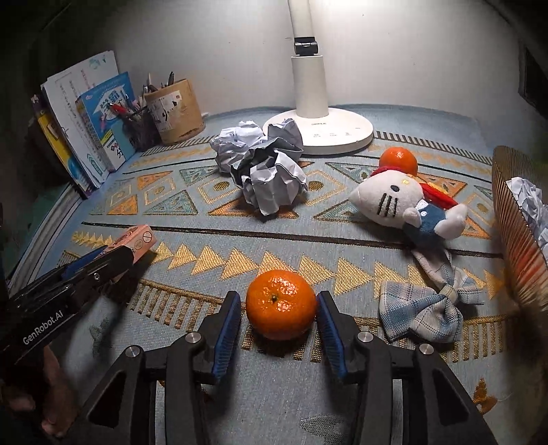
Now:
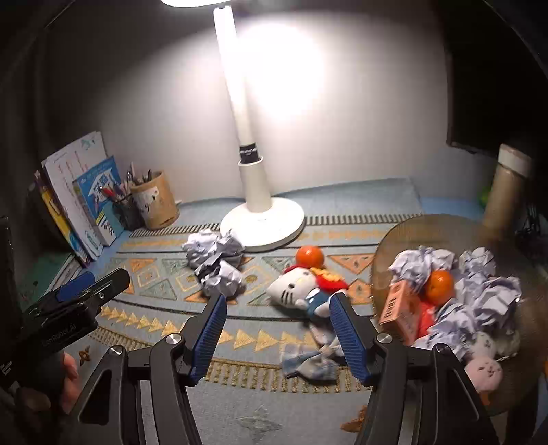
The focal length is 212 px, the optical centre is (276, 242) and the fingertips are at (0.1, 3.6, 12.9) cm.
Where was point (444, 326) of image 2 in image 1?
out of view
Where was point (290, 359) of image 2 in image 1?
[398, 309]
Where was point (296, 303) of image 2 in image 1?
[405, 214]
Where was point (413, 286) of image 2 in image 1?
[530, 221]
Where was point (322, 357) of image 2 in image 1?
[448, 304]
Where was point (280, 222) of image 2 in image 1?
[345, 127]
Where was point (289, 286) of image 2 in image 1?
[391, 189]
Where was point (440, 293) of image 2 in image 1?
out of view
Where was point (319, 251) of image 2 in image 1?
[412, 157]
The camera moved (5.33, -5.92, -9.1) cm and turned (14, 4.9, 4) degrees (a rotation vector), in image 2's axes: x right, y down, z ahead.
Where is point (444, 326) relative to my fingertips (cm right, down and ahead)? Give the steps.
In image 1: out of view, so can't triangulate
Estimated depth ≈ 14.3 cm
Right of the camera ≈ 16.2 cm
Down from the camera ≈ 8.0 cm
From the fingertips = (right, down, depth) − fingertips = (16.2, 8.0, 14.3) − (0.1, 3.6, 12.9) = (16.1, 4.4, 1.4) cm
Between the fingers? no
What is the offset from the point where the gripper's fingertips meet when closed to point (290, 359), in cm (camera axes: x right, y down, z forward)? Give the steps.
In image 1: (398, 309)
Lens distortion: too large to triangulate
Estimated depth ≈ 18.9 cm
Right of the camera ≈ 1.4 cm
Down from the camera ≈ 11.8 cm
From the fingertips = (right, down, depth) − fingertips = (1.4, 11.8, 18.9) − (0.1, 3.6, 12.9) = (1.3, 8.2, 6.0) cm
Between the fingers? no
